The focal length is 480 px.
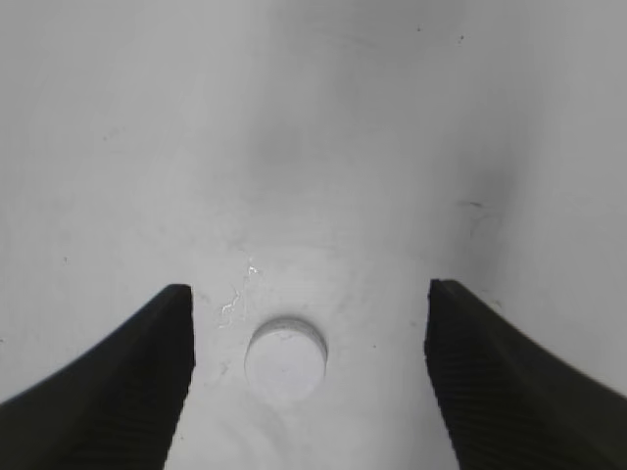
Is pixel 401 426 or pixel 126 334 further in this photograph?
pixel 401 426

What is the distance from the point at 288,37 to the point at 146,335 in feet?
0.541

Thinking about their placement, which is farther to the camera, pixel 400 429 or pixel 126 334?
pixel 400 429

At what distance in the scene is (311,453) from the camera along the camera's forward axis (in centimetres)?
24.7

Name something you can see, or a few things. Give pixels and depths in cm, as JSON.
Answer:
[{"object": "cap", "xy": [285, 356], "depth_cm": 23.4}]

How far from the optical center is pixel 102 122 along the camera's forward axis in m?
0.227

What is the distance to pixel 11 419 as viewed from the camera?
67 millimetres

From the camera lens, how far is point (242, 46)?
22.0 cm

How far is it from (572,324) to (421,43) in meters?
0.151

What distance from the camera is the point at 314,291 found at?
0.770ft

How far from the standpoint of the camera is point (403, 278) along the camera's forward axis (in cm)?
23.2

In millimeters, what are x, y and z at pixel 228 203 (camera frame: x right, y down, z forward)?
(-42, -7, 230)

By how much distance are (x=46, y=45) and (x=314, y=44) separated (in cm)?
12.3

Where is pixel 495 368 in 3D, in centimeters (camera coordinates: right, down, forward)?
(3.1, 2.6, 8.3)

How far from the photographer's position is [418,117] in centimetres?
22.1

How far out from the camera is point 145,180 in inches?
9.06

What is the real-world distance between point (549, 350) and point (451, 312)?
0.164 meters

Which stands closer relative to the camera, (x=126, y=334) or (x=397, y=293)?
(x=126, y=334)
